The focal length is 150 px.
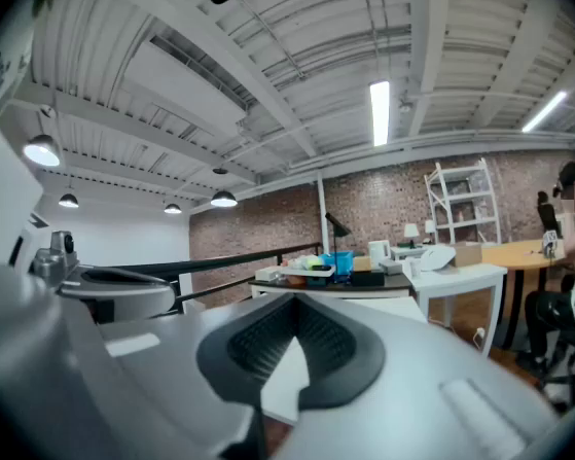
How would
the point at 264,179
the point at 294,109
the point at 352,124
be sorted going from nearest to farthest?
the point at 294,109, the point at 352,124, the point at 264,179

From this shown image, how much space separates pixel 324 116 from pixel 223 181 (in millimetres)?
3538

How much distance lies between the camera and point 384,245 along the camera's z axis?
1255 mm

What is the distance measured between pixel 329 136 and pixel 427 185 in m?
1.990

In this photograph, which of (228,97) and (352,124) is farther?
(352,124)

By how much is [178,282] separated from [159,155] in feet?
14.724

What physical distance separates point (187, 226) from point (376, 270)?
6592 millimetres

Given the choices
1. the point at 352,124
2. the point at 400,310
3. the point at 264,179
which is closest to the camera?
the point at 400,310

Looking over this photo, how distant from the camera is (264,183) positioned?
3895mm

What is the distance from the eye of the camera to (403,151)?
2281mm

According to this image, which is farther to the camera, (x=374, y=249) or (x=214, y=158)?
(x=214, y=158)

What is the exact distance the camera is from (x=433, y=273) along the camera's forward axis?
72.0 centimetres

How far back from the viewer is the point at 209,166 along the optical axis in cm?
271.8

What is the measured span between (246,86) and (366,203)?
2642 millimetres

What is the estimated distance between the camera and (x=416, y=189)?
7.285 ft

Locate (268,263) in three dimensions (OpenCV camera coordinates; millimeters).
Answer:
(-452, 829, 3733)

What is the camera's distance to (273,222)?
3.718 metres

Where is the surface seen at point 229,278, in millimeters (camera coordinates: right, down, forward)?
(-1713, 1447, 4407)

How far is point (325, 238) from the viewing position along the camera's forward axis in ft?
9.683

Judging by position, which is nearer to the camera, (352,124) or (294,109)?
(294,109)

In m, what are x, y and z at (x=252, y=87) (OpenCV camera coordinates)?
(-0.391, -1.479, 1.234)

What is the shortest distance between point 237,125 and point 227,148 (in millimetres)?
1096

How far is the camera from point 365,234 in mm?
2697
